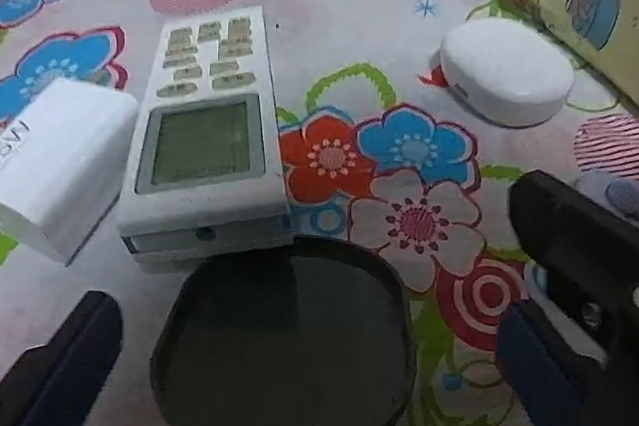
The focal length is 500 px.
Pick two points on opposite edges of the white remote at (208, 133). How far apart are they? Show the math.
Real size: about 4.3 cm
Edges: (131, 144), (277, 125)
Apparent size = sqrt((277 - 131)^2 + (144 - 125)^2) = 147 px
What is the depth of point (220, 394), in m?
0.09
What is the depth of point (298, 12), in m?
0.23
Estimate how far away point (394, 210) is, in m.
0.15
